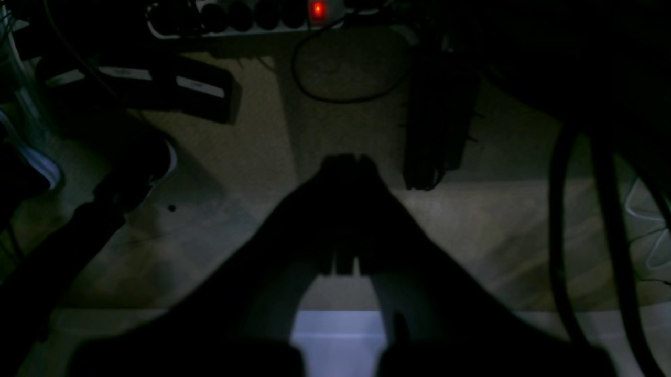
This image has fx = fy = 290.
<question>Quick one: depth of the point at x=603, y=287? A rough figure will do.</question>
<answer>Looks like 97 cm.</answer>
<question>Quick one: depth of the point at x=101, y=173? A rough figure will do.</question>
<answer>Looks like 75 cm.</answer>
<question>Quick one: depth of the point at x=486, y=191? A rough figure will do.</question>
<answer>Looks like 76 cm.</answer>
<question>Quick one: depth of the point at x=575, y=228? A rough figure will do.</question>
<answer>Looks like 83 cm.</answer>
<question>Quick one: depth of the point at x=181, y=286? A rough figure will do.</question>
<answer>Looks like 108 cm.</answer>
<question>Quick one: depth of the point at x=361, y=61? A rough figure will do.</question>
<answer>Looks like 56 cm.</answer>
